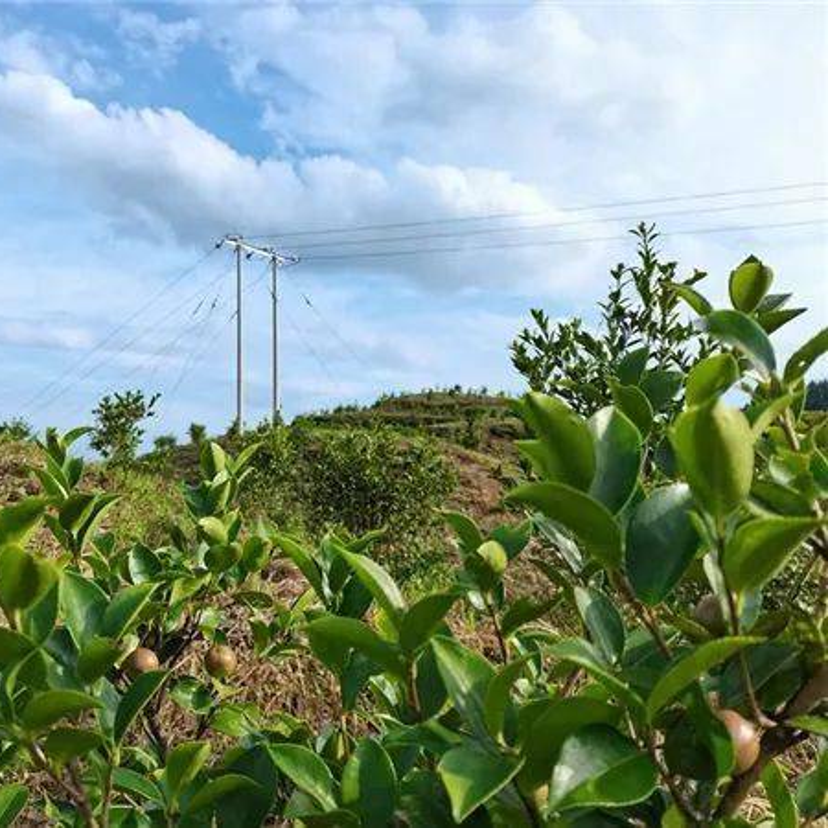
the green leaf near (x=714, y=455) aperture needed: 0.036 meters
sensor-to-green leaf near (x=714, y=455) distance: 0.791 meters
